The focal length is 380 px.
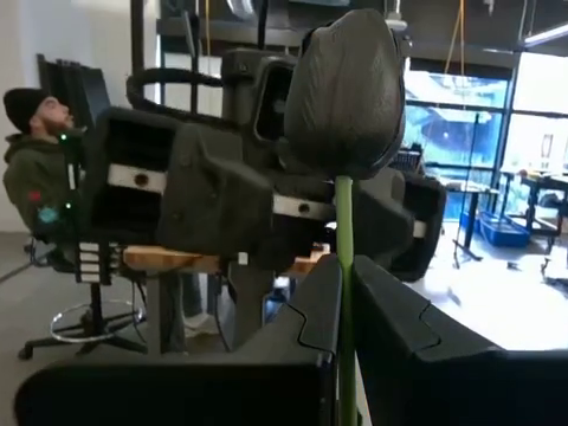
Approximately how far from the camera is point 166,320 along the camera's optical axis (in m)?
1.57

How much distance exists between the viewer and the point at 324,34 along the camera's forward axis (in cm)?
10.3

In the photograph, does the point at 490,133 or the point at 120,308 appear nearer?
the point at 120,308

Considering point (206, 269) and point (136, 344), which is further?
point (136, 344)

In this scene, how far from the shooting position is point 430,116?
430.8 centimetres

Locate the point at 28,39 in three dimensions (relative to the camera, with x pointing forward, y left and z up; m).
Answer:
(3.677, 2.327, 1.590)

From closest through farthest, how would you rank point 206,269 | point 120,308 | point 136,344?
point 206,269 → point 136,344 → point 120,308

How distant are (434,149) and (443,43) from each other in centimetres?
116.7

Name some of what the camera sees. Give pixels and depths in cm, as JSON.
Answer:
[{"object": "tulip-like bud", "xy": [346, 96], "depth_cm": 10.0}]

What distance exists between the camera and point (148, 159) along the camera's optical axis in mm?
184

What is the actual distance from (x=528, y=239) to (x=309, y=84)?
215.43 inches

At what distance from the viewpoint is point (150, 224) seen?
0.639ft

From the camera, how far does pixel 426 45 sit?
4.03 metres

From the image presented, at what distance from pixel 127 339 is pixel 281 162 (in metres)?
2.20

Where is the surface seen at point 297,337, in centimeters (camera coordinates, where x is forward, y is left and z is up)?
(6.2, -0.2, -2.0)

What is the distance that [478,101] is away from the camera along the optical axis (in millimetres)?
4273

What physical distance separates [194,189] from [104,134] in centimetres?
5.0

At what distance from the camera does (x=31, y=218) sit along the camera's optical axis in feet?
5.80
